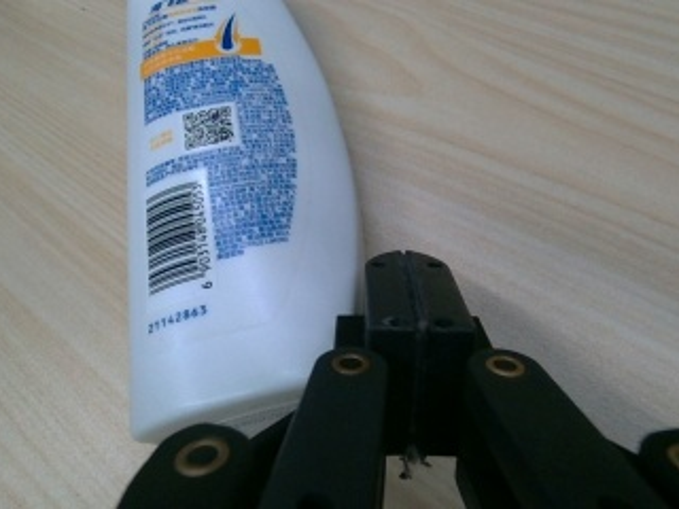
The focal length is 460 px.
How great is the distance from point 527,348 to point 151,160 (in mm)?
108

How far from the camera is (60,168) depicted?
172 mm

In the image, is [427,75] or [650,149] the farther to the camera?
[427,75]

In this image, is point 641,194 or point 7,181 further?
point 7,181

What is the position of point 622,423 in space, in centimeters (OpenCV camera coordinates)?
(6.6, 3.9, 10.4)

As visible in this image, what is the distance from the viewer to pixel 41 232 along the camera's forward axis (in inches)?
6.29

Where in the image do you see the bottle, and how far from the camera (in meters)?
(225, 200), 0.112 meters

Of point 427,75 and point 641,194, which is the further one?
point 427,75

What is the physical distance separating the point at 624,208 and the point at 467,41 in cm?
8.2

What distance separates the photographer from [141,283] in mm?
111

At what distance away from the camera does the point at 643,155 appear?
132mm

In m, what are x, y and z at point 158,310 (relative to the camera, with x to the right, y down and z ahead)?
(-0.041, 0.013, 0.106)

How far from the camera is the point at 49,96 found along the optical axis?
7.51 inches

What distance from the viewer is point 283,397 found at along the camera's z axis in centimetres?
8.1

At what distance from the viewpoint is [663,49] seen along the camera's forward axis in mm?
147

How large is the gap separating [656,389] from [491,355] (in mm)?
64

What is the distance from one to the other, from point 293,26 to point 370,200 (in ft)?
0.208

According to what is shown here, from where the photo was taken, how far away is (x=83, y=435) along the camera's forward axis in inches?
4.96
